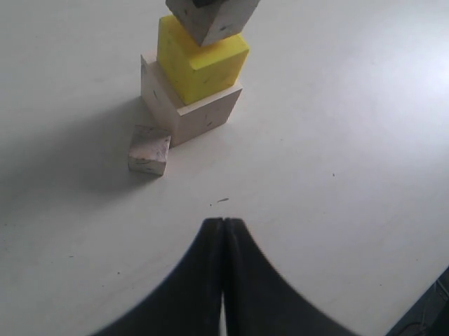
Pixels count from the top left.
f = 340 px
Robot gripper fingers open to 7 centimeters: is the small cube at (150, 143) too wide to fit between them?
no

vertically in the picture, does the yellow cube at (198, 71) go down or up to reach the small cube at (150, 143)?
down

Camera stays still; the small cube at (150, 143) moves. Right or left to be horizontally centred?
right

